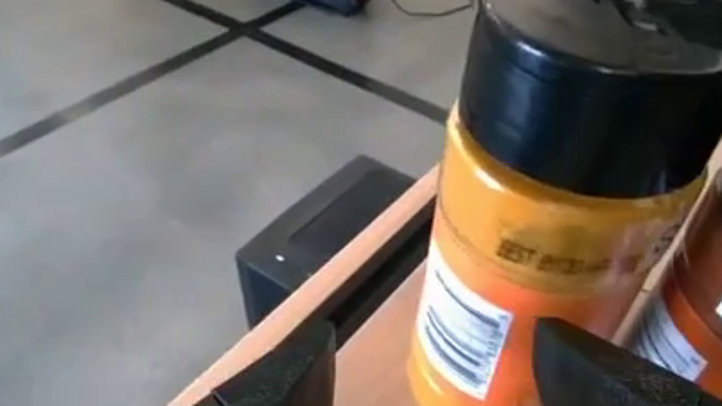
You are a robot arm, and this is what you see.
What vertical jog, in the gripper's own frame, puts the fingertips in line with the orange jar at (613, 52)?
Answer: 0.053 m up relative to the gripper axis.
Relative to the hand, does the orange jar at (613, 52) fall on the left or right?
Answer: My answer: right.
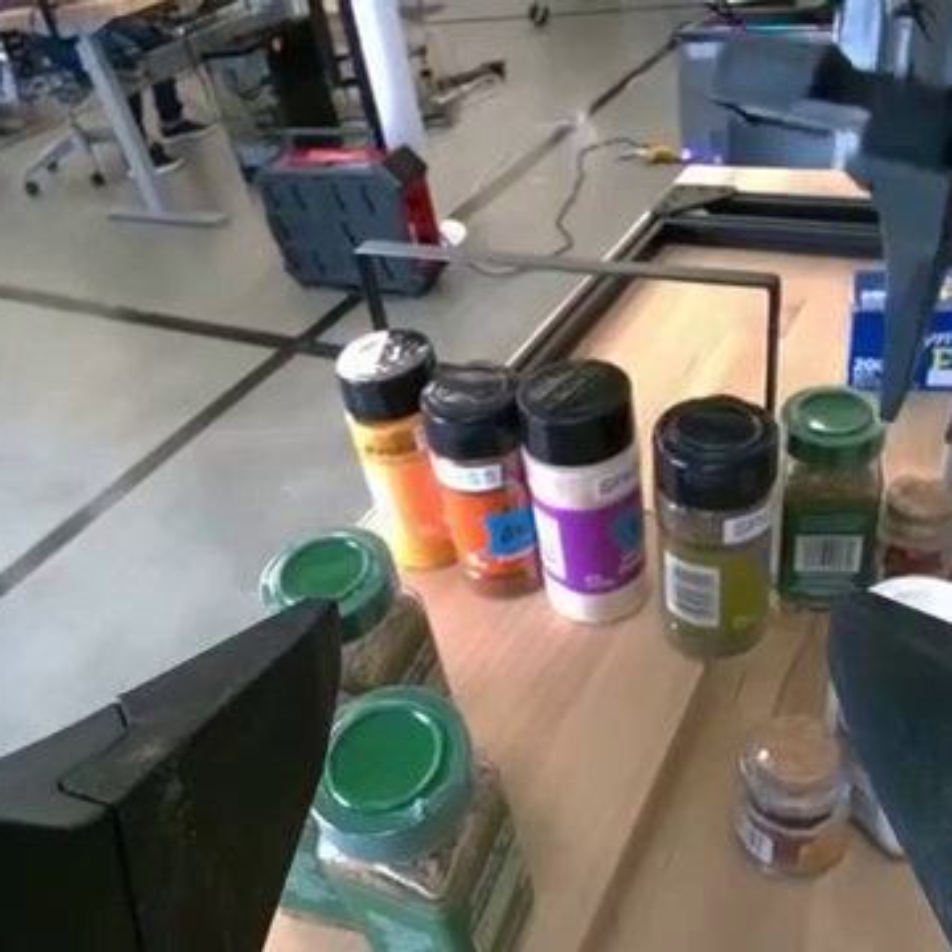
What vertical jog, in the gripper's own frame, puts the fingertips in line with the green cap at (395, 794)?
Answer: 0.089 m down relative to the gripper axis.
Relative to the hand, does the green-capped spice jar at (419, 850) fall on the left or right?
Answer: My answer: left.
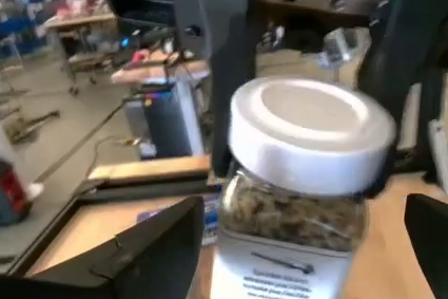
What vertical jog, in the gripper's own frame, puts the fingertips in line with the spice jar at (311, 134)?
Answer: 0.032 m up relative to the gripper axis.
